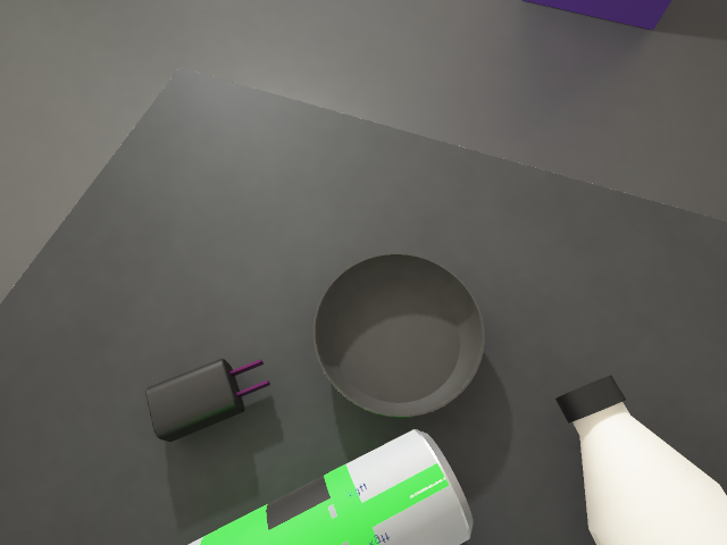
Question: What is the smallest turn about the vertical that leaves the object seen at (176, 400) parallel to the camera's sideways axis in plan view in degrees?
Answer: 23

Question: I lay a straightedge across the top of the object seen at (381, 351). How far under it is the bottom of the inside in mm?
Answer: 18

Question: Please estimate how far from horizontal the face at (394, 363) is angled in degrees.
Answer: 0

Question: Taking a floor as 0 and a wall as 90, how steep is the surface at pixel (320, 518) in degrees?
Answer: 23

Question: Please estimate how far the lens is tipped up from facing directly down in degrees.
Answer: 26

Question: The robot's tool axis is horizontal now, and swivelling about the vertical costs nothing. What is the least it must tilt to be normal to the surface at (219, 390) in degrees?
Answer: 90

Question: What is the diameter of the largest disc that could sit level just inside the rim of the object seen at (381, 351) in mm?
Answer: 94

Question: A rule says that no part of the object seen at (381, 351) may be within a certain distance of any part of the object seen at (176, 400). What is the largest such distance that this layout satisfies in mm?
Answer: 30

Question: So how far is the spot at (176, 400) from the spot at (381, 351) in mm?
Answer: 114

